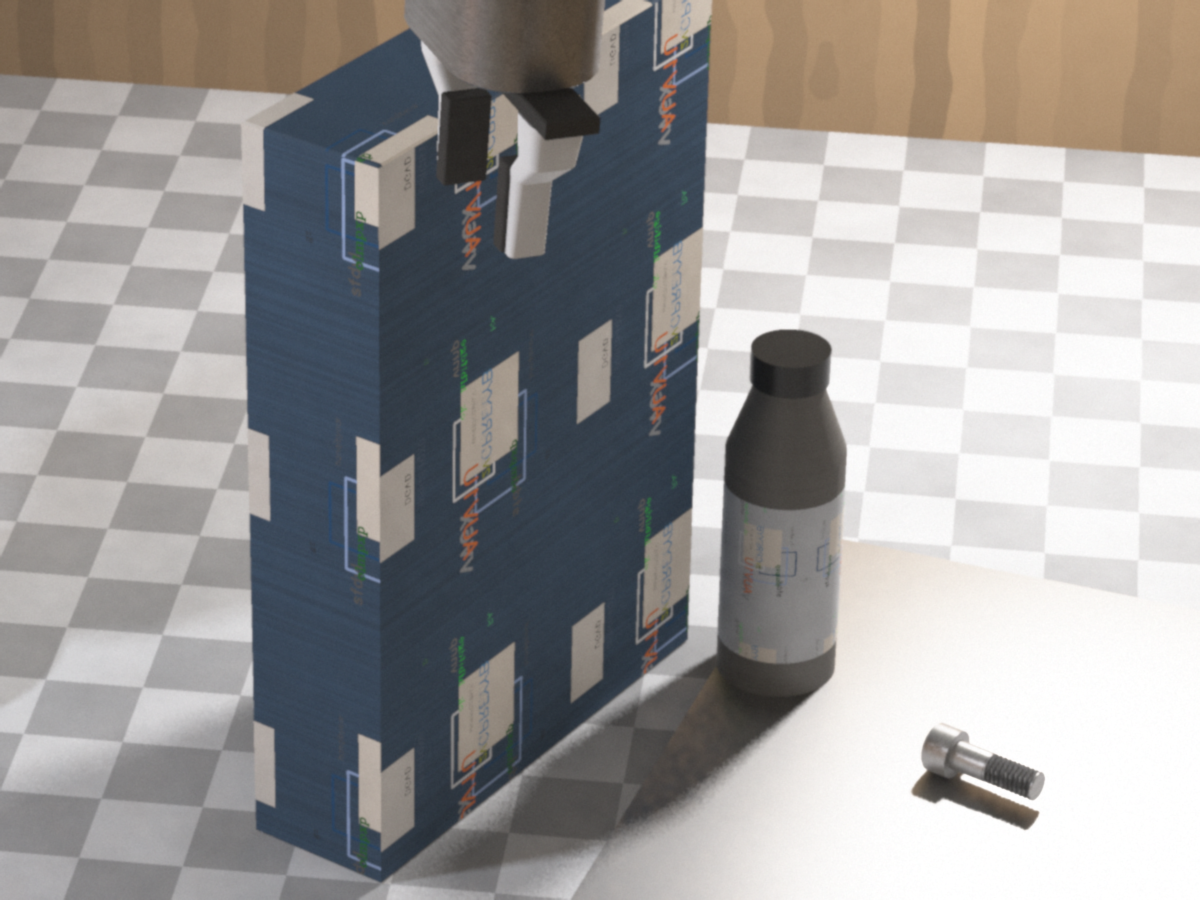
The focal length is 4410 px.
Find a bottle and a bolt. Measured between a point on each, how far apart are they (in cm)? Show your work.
Bottle: pixel (782, 522), depth ≈ 163.3 cm
Bolt: pixel (977, 762), depth ≈ 161.3 cm
Difference across the image ≈ 11.2 cm
Depth difference = 163.3 - 161.3 = 2.0 cm
Distance = √(difference across the image² + depth difference²) = √(11.2² + 2.0²) = 11.4 cm
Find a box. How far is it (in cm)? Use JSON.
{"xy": [463, 435], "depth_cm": 151.7}
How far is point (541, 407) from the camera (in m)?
1.557
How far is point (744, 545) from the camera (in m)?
1.645
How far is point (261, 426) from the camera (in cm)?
150.2
